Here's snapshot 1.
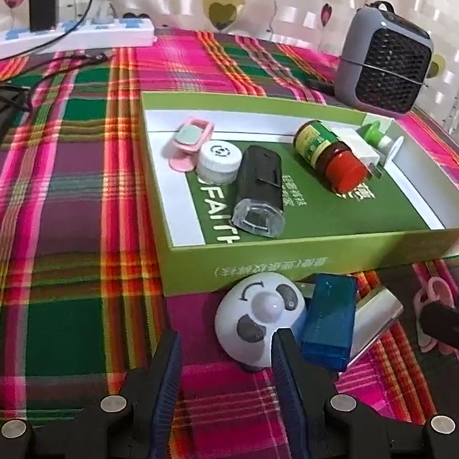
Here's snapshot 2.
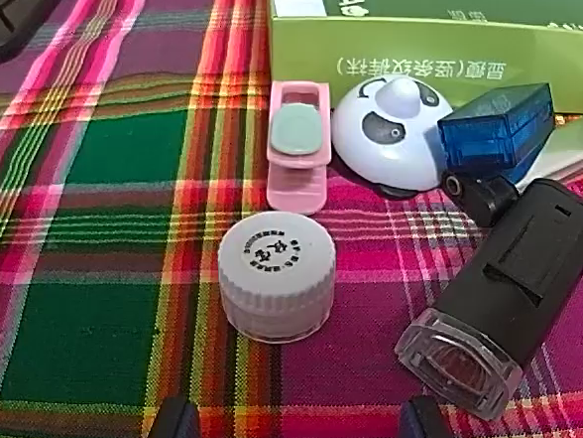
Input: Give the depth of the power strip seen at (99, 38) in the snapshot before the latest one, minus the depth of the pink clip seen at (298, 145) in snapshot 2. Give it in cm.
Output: 18.7
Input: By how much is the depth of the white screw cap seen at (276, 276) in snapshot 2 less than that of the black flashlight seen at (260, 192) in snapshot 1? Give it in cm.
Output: 5.0
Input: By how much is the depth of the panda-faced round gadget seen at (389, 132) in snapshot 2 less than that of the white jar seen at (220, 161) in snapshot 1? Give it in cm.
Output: 2.6
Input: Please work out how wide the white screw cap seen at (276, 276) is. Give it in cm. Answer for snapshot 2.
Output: 2.6
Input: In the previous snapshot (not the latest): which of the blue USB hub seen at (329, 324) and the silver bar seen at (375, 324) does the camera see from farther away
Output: silver bar
